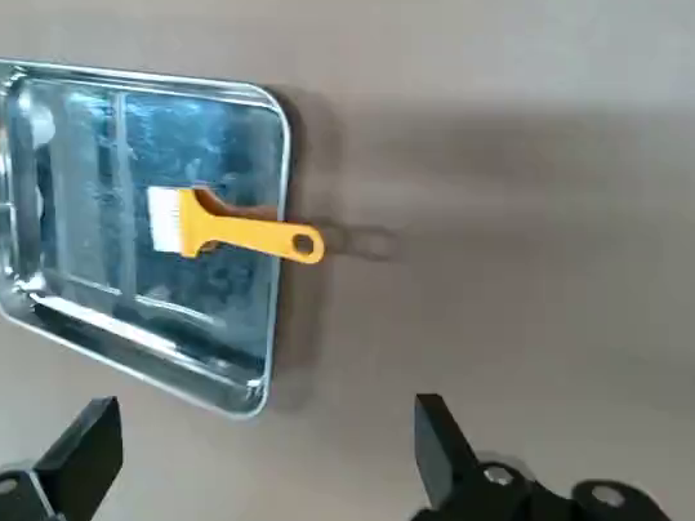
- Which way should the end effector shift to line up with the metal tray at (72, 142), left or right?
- left
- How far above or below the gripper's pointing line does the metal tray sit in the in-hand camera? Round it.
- up: 9 cm
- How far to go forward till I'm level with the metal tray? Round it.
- ~22 cm
